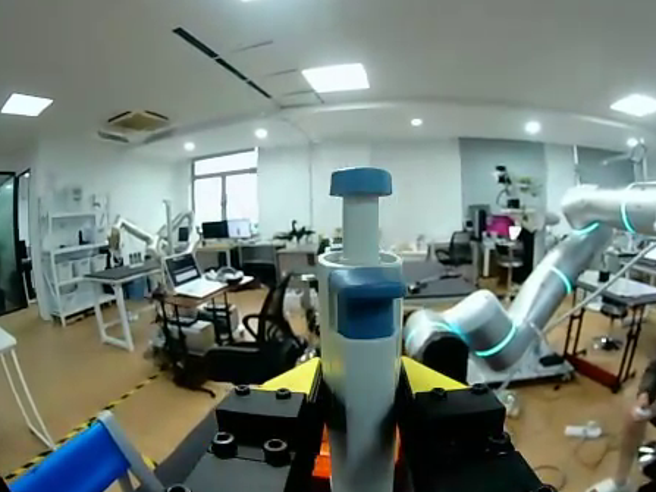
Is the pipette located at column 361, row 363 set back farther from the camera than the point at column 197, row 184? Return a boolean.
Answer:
False
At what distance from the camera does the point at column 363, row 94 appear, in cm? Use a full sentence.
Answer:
Looking through the camera, the point at column 363, row 94 is about 338.6cm away.
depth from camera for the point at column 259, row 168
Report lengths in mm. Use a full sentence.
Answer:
The distance from the camera to the point at column 259, row 168 is 5541mm.
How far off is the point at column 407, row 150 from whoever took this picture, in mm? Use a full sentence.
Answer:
The camera sees the point at column 407, row 150 at a depth of 5043mm.
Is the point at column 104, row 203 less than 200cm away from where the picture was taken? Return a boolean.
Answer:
False
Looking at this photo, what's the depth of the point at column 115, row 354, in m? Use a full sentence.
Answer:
The point at column 115, row 354 has a depth from the camera of 2.439m.
